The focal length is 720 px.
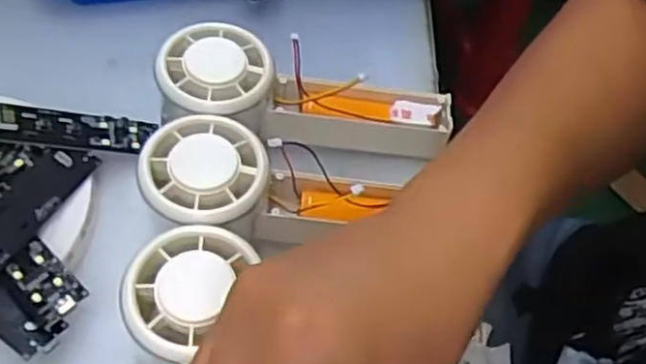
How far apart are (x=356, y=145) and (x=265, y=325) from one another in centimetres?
18.6

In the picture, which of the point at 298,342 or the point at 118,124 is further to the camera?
the point at 118,124

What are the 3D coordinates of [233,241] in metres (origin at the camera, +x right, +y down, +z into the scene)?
(-0.037, 0.025, 0.303)

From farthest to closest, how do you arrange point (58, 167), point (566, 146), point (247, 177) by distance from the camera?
point (58, 167), point (247, 177), point (566, 146)

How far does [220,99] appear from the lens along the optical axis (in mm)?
350

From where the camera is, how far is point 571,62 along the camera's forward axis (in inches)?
12.59

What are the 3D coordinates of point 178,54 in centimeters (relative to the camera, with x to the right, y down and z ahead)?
(-7.2, -6.3, 36.1)

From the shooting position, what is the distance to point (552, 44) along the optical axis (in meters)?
0.34

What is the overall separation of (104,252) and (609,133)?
0.807ft

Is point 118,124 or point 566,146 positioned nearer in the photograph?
point 566,146

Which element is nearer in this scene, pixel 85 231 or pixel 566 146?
pixel 566 146

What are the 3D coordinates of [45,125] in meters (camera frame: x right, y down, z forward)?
(-0.140, -0.029, 0.367)

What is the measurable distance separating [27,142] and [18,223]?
1.64 inches

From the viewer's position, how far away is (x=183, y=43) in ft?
1.19

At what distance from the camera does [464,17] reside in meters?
1.24

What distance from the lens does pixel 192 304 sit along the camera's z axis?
285 mm

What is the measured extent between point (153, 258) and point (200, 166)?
0.05m

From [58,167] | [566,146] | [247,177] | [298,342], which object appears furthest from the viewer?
[58,167]

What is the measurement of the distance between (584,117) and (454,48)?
1023 millimetres

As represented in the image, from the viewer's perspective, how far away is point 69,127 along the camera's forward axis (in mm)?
375

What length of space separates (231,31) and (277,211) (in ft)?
0.32

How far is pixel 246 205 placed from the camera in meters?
0.32

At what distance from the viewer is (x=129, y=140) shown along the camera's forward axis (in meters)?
0.39
